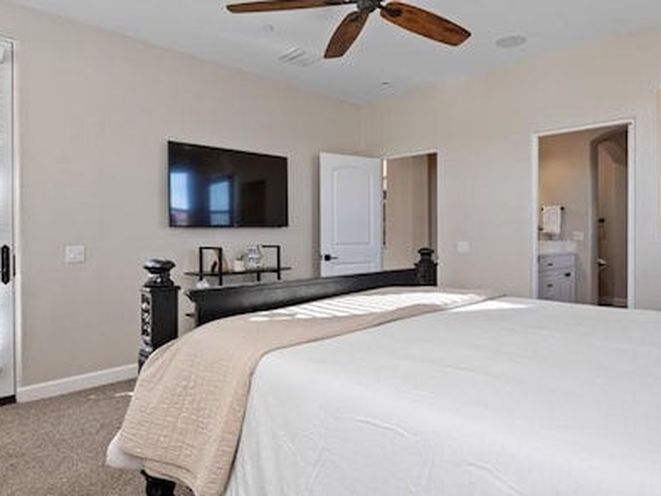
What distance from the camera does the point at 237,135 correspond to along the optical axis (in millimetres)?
4424

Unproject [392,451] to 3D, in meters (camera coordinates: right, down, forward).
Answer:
(0.14, 0.45, 1.05)

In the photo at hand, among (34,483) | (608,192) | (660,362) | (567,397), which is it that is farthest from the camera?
(608,192)

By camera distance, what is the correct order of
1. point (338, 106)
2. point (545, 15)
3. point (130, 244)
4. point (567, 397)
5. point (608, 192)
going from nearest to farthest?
point (567, 397), point (545, 15), point (130, 244), point (338, 106), point (608, 192)

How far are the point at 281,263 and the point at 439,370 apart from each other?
361 cm

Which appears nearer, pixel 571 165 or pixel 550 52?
pixel 550 52

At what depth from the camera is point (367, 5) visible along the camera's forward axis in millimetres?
2321

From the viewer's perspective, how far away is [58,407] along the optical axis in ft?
10.4

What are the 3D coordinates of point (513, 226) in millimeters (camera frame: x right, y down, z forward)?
(1676, -202, 4154)

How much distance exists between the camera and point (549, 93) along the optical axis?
388 centimetres

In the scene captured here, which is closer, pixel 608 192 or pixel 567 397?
pixel 567 397

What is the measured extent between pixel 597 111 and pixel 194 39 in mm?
3281

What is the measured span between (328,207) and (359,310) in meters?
2.98

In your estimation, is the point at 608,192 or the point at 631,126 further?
the point at 608,192

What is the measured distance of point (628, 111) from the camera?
345 cm

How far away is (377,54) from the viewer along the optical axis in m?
3.96

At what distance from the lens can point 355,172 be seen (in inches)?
204

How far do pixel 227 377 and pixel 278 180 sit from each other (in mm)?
3389

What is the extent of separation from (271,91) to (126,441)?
3.73m

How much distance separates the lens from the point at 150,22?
344 cm

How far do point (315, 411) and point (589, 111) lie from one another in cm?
358

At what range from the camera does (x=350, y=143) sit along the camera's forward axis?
543 cm

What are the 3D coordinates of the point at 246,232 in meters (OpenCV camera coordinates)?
(-0.80, -0.15, 4.53)
